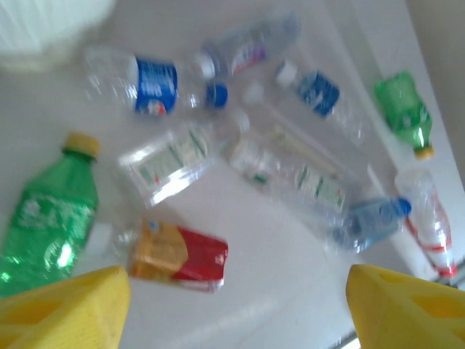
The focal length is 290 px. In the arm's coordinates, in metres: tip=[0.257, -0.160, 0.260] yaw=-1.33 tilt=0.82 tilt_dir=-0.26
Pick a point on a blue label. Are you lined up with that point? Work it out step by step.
Blue label: pixel (157, 91)
Going straight down, the gripper lands at: (143, 259)
Gap right in the image ≈ 0.004 m
Gap up in the image ≈ 0.166 m
Image right, in the arm's axes = (cos(yaw), sin(yaw)) = (cos(-1.33), sin(-1.33)) = (0.238, -0.971)
Image up, in the arm's axes = (-sin(yaw), cos(yaw)) = (0.971, 0.238)
Move = gap right × image right + gap up × image up = 0.004 × (0.238, -0.971) + 0.166 × (0.971, 0.238) = (0.162, 0.036) m
New position = tip + move = (0.257, -0.160) + (0.162, 0.036) = (0.419, -0.124) m
Distance to move = √(0.162² + 0.036²) = 0.166 m
Lined up (within 0.02 m)? 0.166 ≥ 0.02, so no
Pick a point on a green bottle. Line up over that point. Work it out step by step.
Green bottle: pixel (52, 218)
Going straight down, the gripper lands at: (143, 259)
Gap right in the image ≈ -0.073 m
Gap up in the image ≈ 0.033 m
Image right, in the arm's axes = (cos(yaw), sin(yaw)) = (cos(-1.33), sin(-1.33)) = (0.238, -0.971)
Image up, in the arm's axes = (-sin(yaw), cos(yaw)) = (0.971, 0.238)
Move = gap right × image right + gap up × image up = -0.073 × (0.238, -0.971) + 0.033 × (0.971, 0.238) = (0.015, 0.079) m
New position = tip + move = (0.257, -0.160) + (0.015, 0.079) = (0.272, -0.081) m
Distance to move = √(0.015² + 0.079²) = 0.080 m
Lined up before moving (within 0.02 m)? 0.080 ≥ 0.02, so no
